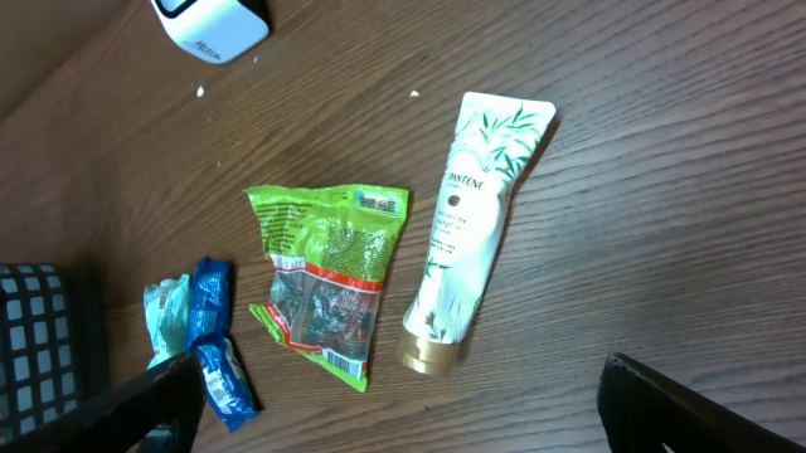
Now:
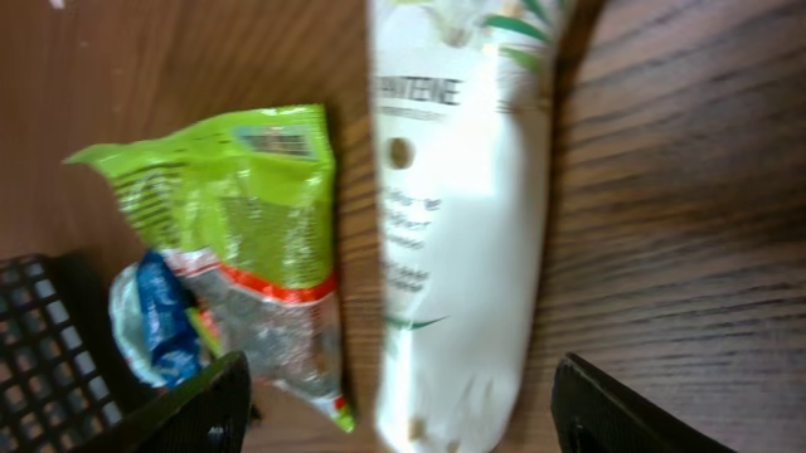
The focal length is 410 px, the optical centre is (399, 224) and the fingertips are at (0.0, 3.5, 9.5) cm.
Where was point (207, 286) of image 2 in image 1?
[292, 282]
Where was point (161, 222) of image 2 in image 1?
[278, 236]
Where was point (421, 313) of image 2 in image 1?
[448, 263]
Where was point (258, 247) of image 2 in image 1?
[348, 256]
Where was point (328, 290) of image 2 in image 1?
[380, 287]
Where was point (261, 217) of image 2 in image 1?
[355, 239]
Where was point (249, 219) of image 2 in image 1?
[346, 240]
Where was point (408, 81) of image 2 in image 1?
[462, 176]
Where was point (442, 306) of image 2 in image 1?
[457, 262]
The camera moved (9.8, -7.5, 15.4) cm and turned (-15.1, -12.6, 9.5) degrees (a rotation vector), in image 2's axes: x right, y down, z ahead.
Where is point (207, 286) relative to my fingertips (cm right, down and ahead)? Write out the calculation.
Match in image 1: (292, 282)
Lens distortion: small
Corrected for the turn = (292, 282) rotated by (15.1, 12.6, -9.5) degrees = (387, 182)
Disparity in x = 387 - 207 = 180 px
Pixels from centre = 387 - 399 = -12 px
Depth = (focal length * move right - pixels from centre * move ahead) / disparity = (410 * 9.8 - (-12) * 15.4) / 180 = (4018 - (-184.8)) / 180 = 4202.8 / 180 = 23.3 cm
Right of the camera = (x - centre x) * depth / focal length = (207 - 399) * 23.3 / 410 = -10.9 cm
Down from the camera = (y - centre y) * depth / focal length = (286 - 224) * 23.3 / 410 = 3.5 cm
From the fingertips = (right, down, depth) - fingertips = (-10.9, 3.5, 23.3) - (0.0, 3.5, 9.5) = (-10.9, 0.0, 13.8) cm
Would the fingertips close on that exact spot? no
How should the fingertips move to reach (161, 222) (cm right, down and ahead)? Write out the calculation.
Match in image 1: (278, 236)
Lens distortion: small
Corrected for the turn = (278, 236) rotated by (15.1, 12.6, -9.5) degrees = (365, 140)
Disparity in x = 365 - 161 = 204 px
Pixels from centre = 365 - 399 = -34 px
Depth = (focal length * move right - pixels from centre * move ahead) / disparity = (410 * 9.8 - (-34) * 15.4) / 204 = (4018 - (-523.6)) / 204 = 4541.6 / 204 = 22.3 cm
Right of the camera = (x - centre x) * depth / focal length = (161 - 399) * 22.3 / 410 = -12.9 cm
Down from the camera = (y - centre y) * depth / focal length = (222 - 224) * 22.3 / 410 = -0.1 cm
From the fingertips = (right, down, depth) - fingertips = (-12.9, -0.1, 22.3) - (0.0, 3.5, 9.5) = (-12.9, -3.6, 12.8) cm
Would the fingertips close on that exact spot? no
